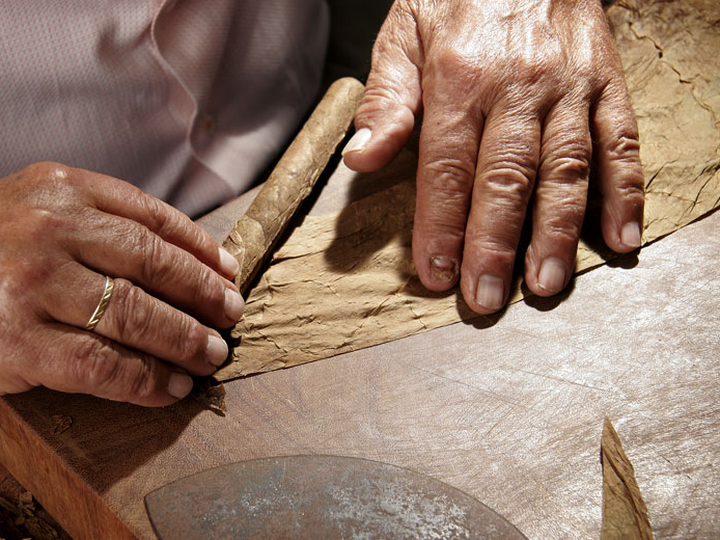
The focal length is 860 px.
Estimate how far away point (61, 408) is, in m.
0.336
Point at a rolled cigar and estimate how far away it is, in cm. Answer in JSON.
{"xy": [293, 179], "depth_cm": 40.4}
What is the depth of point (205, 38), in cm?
43.7
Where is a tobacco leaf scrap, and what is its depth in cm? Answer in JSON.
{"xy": [621, 502], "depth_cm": 29.2}
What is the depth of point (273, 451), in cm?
31.9
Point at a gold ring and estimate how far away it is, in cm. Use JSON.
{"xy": [102, 304], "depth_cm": 31.5}
